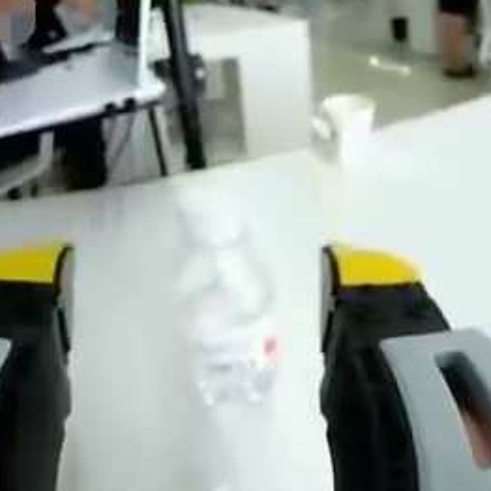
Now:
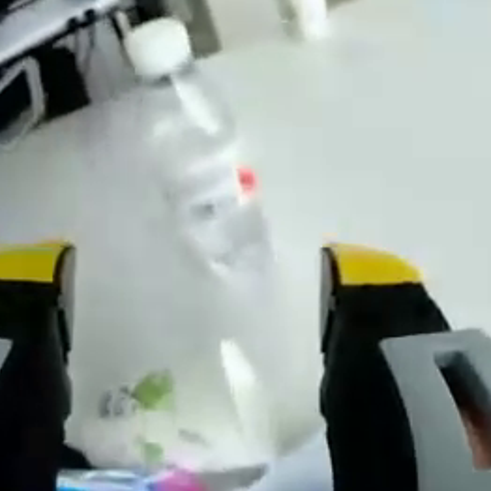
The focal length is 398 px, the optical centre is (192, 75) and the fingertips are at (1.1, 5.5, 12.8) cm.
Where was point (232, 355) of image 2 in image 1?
out of view
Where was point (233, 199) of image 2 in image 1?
[252, 363]
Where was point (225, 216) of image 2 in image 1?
[240, 374]
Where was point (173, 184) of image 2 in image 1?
[194, 342]
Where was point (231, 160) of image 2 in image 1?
[259, 329]
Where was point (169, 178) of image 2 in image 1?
[191, 335]
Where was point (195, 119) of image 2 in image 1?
[234, 294]
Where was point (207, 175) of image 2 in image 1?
[231, 342]
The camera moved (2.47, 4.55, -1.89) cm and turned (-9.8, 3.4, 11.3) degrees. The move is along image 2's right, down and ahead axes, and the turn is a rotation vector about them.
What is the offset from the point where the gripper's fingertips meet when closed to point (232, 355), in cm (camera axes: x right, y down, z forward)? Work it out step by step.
In image 1: out of view, so can't triangulate
Depth: about 14.9 cm
Right of the camera: about 1.9 cm
Down from the camera: about 12.9 cm
Offset = (right, down, depth) - fingertips = (1.9, 12.9, 14.9) - (1.1, 5.5, 12.8) = (0.8, 7.4, 2.1) cm
Between the fingers? no
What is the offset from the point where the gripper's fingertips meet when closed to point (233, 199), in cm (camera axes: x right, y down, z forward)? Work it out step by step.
In image 1: (252, 363)
Lens distortion: too large to triangulate
Depth: about 21.7 cm
Right of the camera: about 2.3 cm
Down from the camera: about 7.1 cm
Offset = (right, down, depth) - fingertips = (2.3, 7.1, 21.7) - (1.1, 5.5, 12.8) = (1.2, 1.6, 8.9) cm
Between the fingers? no
